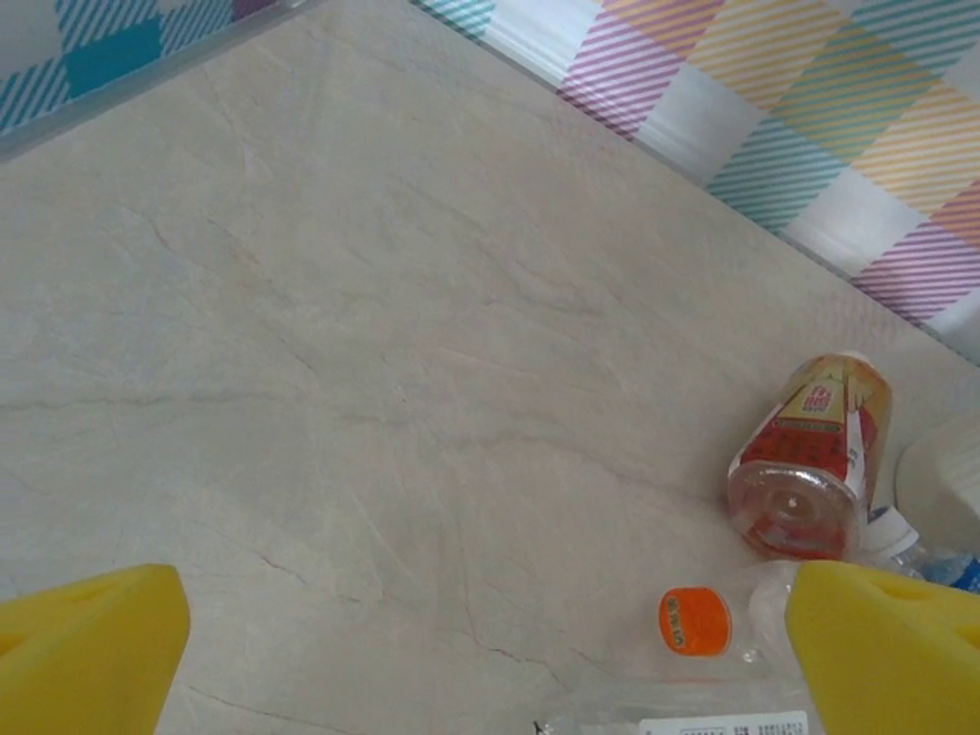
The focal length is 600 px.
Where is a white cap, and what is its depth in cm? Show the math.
Pixel: (890, 535)
Edges: (868, 554), (904, 518)
Apparent size = sqrt((904 - 868)^2 + (554 - 518)^2) = 51 px
Actual size ≈ 3.0 cm
Distance from the camera = focal length * actual size / apparent size = 600 * 3.0 / 51 = 35.3 cm
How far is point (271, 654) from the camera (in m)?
0.238
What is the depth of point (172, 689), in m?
0.220
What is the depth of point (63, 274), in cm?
29.1
